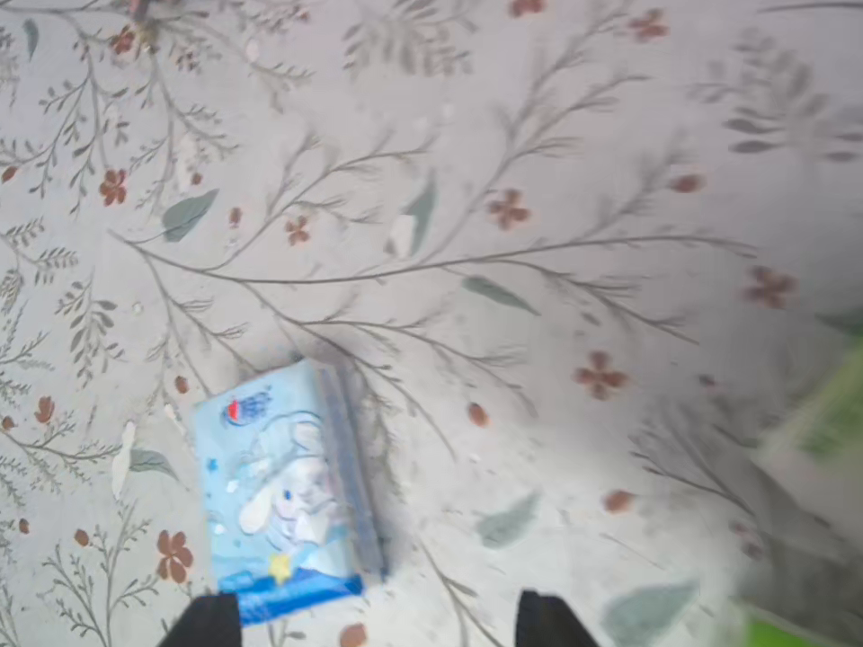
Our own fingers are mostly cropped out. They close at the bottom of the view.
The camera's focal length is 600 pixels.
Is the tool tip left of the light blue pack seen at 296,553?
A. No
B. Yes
A
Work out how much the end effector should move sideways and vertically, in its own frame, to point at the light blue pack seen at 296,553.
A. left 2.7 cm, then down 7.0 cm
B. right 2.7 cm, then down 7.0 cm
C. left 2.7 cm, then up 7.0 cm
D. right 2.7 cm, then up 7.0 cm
A
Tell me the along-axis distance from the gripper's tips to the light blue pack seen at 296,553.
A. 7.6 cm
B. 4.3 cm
A
